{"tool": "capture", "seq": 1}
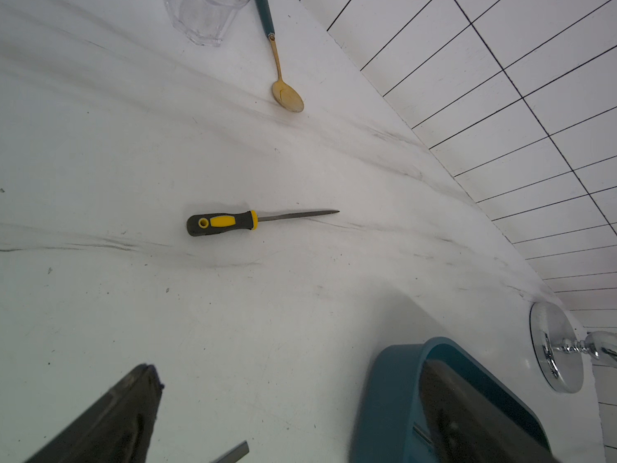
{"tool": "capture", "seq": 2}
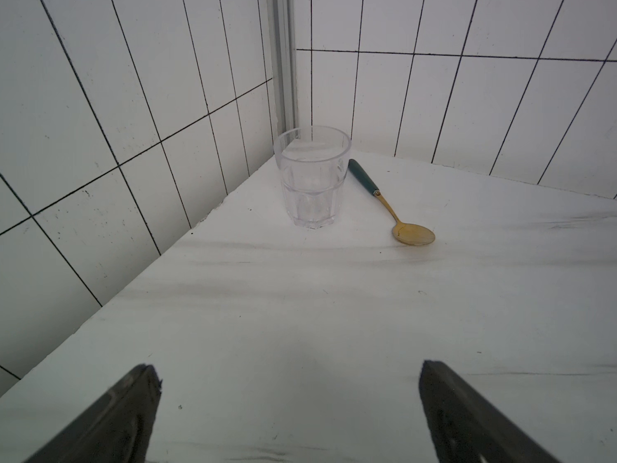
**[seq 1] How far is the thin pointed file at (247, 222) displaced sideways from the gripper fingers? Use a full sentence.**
The left-right offset of the thin pointed file at (247, 222) with respect to the end effector is 27 millimetres left.

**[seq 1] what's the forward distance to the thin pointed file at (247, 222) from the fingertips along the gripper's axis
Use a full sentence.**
The thin pointed file at (247, 222) lies ahead of the gripper tips, along the gripper axis, by 155 millimetres.

